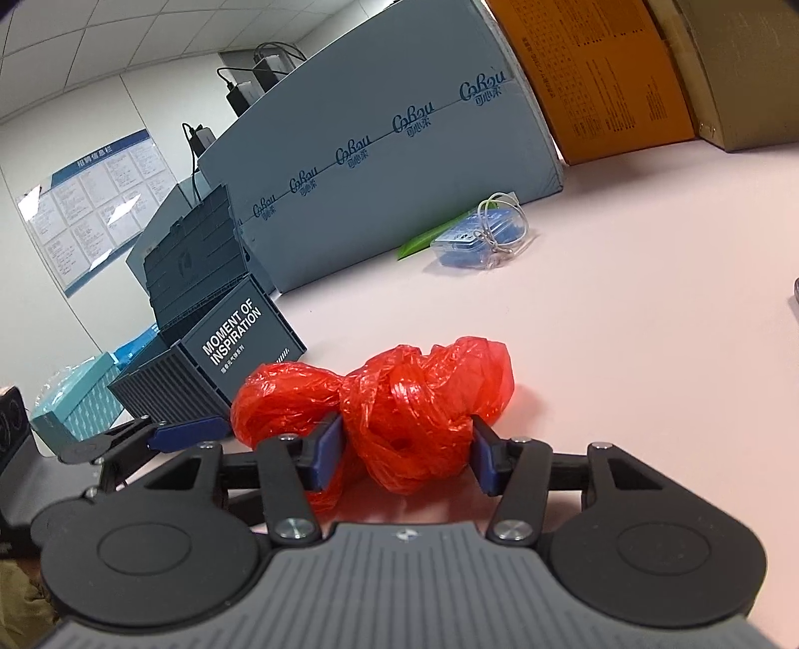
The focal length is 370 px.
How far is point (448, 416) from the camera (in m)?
0.12
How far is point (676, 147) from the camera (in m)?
0.33
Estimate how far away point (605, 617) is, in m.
0.03
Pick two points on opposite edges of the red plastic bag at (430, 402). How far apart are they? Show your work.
Actual size ≈ 4.8 cm
Edges: (407, 346), (459, 471)
Size in the image = √((459 − 407)² + (471 − 346)²) = 135 px
